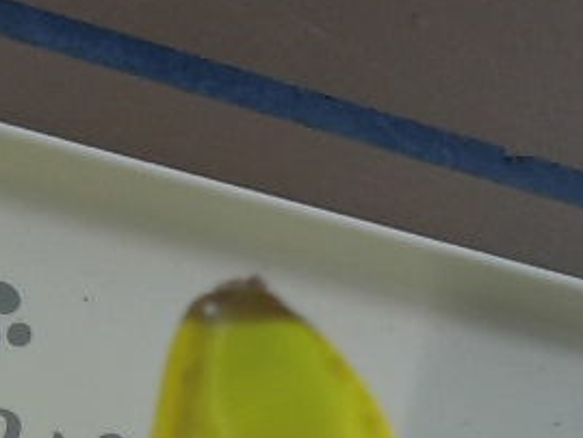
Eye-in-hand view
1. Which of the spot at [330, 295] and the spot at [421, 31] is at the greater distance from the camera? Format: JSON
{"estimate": "spot at [421, 31]"}
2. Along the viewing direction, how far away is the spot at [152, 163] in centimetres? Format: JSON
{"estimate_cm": 22.7}
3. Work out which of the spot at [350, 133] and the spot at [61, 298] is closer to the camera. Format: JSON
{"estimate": "spot at [61, 298]"}
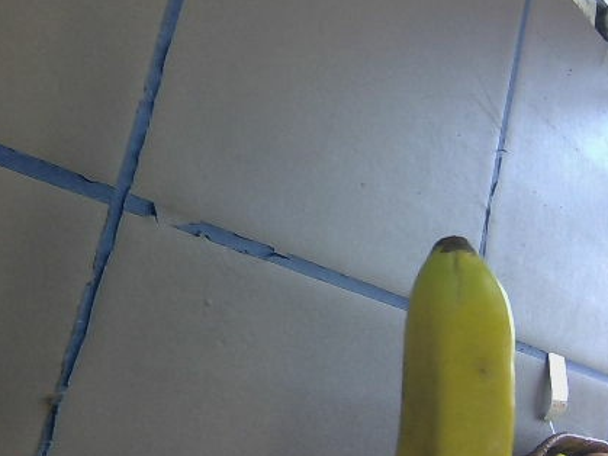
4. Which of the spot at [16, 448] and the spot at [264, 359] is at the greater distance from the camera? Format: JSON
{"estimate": "spot at [264, 359]"}
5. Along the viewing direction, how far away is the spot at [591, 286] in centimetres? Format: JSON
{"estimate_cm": 85.9}
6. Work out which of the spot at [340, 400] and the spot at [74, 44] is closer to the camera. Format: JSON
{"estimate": "spot at [74, 44]"}
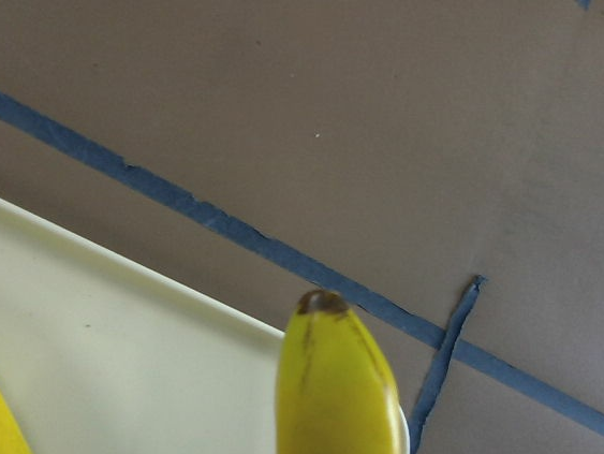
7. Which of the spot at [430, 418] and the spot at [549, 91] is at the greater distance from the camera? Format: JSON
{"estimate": "spot at [549, 91]"}
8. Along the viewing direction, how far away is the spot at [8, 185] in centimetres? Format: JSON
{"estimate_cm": 19.3}
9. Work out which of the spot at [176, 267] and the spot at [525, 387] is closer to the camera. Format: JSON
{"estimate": "spot at [176, 267]"}
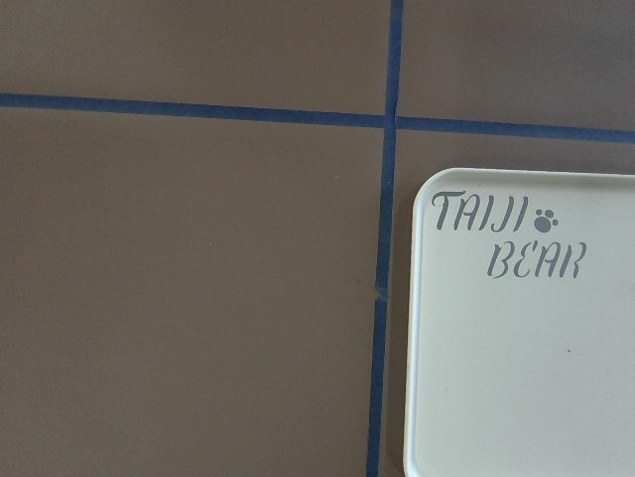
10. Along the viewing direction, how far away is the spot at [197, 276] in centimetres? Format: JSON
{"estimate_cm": 36.0}
